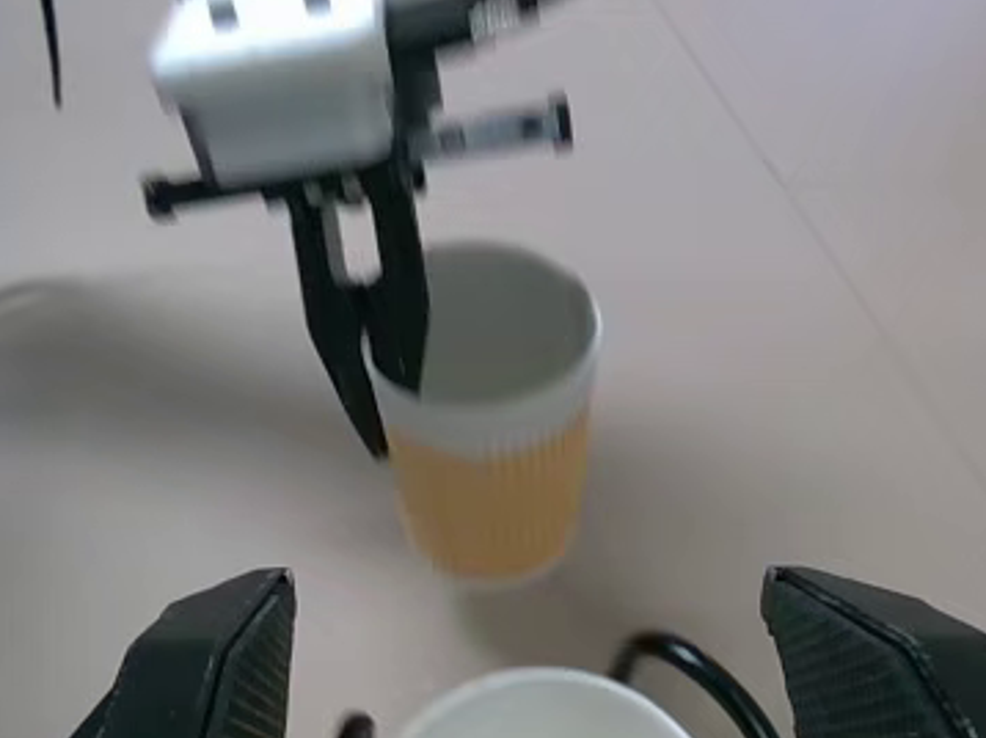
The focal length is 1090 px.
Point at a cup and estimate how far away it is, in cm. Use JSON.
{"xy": [491, 433], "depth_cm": 29.7}
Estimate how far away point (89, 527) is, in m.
0.388
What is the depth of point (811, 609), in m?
0.094
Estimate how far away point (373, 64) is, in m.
0.201
